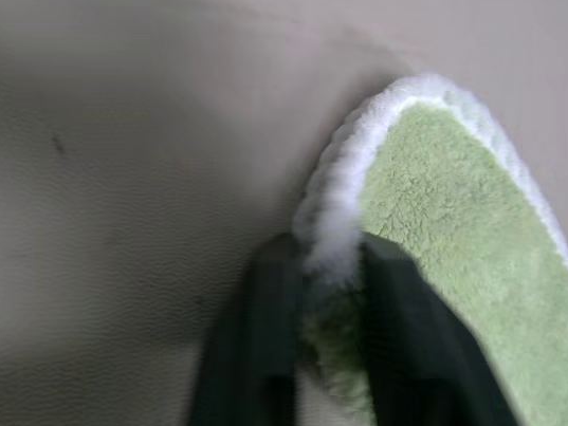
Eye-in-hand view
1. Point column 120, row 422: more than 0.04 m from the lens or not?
Yes
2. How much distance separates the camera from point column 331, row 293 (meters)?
0.082 m
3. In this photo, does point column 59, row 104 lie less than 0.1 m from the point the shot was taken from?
Yes
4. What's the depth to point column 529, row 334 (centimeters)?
13.4 cm
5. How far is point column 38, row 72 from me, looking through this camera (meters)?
0.076 m
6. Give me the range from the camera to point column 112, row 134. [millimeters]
82 mm
